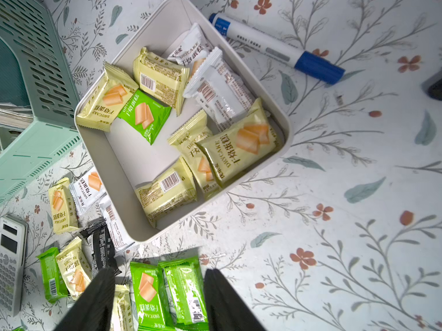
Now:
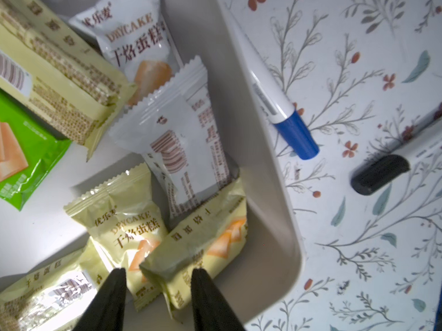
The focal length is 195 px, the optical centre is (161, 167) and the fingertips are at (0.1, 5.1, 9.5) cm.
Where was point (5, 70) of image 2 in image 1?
[148, 83]
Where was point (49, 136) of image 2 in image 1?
[161, 105]
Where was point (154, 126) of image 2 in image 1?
[199, 82]
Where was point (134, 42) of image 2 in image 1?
[191, 56]
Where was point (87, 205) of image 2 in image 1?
[177, 137]
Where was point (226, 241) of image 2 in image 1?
[255, 142]
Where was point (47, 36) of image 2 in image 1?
[159, 64]
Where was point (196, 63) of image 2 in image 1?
[216, 50]
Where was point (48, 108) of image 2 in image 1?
[160, 93]
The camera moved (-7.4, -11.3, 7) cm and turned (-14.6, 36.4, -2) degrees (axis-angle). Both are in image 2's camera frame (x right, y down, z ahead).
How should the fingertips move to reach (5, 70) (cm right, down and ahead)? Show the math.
In image 1: (148, 83)
Lens distortion: small, but non-square pixels can throw off triangulation
Estimated depth ≈ 8.8 cm
Right of the camera ≈ -7.0 cm
Down from the camera ≈ -4.1 cm
Offset = (right, down, depth) − fingertips = (-7.0, -4.1, 8.8) − (0.1, 5.1, 9.5) = (-7.1, -9.2, -0.7) cm
Between the fingers? no
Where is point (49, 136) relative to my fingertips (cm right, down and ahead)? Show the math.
In image 1: (161, 105)
Lens distortion: small, but non-square pixels can throw off triangulation
Estimated depth ≈ 10.2 cm
Right of the camera = (x − centre x) × depth / focal length = (49 − 161) × 10.2 / 195 = -5.9 cm
Down from the camera = (y − centre y) × depth / focal length = (136 − 167) × 10.2 / 195 = -1.6 cm
Offset = (right, down, depth) − fingertips = (-5.9, -1.6, 10.2) − (0.1, 5.1, 9.5) = (-6.0, -6.7, 0.7) cm
Between the fingers? no
